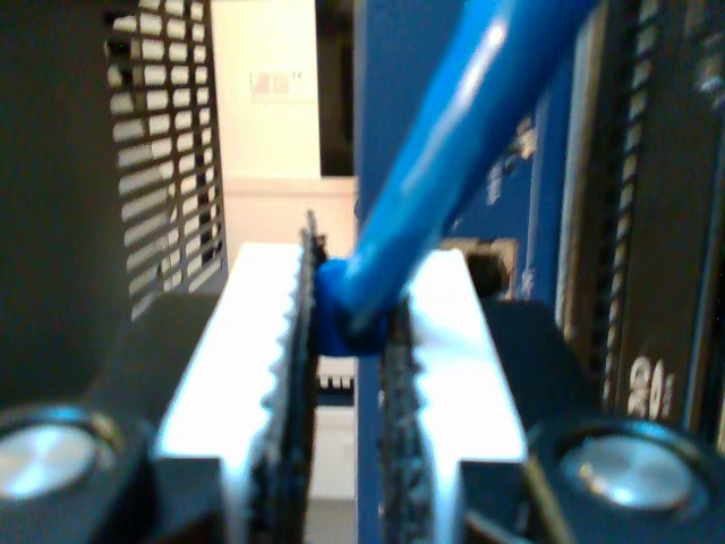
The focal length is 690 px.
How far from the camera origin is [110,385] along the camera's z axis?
2.90 inches

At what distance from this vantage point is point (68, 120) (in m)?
0.344

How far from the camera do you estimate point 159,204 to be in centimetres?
45.3

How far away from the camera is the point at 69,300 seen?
34.9cm

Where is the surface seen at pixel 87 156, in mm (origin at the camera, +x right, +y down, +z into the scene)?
(-147, -59, 362)

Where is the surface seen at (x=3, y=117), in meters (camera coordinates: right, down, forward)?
(-0.157, -0.065, 0.298)

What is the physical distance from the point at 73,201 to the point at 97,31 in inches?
3.75

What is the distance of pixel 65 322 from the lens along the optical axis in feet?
1.131

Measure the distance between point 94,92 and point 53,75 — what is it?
0.121 ft

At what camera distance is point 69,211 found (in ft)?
1.139

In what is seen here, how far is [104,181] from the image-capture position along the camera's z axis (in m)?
0.379

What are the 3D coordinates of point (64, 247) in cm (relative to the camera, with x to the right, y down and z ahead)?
(-15.1, -1.1, 34.2)

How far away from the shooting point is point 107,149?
382 millimetres

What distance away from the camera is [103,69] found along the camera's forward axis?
1.239 ft
